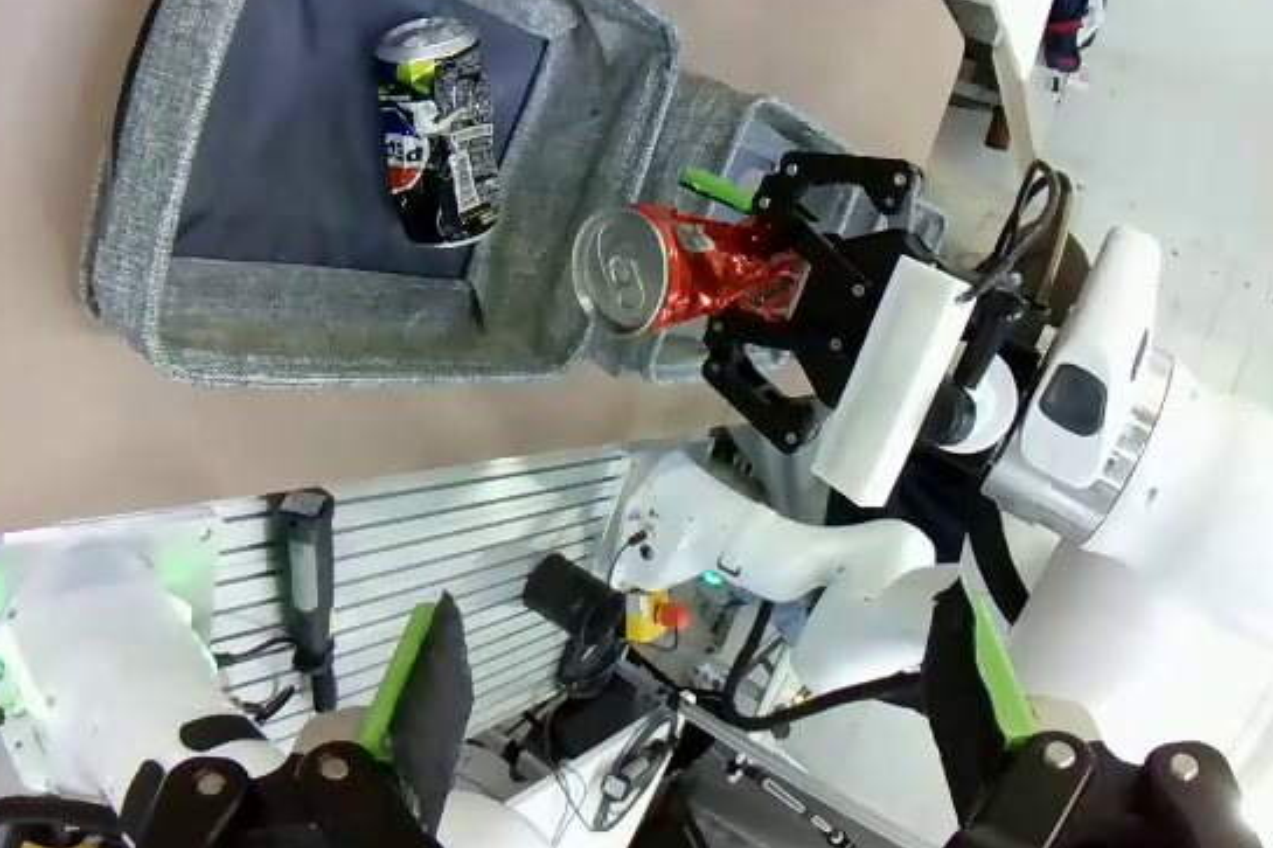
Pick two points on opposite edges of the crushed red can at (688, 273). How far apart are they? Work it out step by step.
True size ~ 4.3 cm
Opposite edges: (683, 216), (693, 318)
Size in the image = sqrt((693 - 683)**2 + (318 - 216)**2) = 102 px
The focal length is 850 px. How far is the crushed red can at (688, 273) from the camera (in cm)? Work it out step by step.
Distance from the camera = focal length * true size / size in the image = 850 * 4.3 / 102 = 35.8 cm
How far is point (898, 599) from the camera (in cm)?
95.2
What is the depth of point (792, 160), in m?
0.352
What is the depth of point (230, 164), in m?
0.347
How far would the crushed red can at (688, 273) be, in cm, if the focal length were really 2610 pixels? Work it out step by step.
Distance from the camera = focal length * true size / size in the image = 2610 * 4.3 / 102 = 110.0 cm
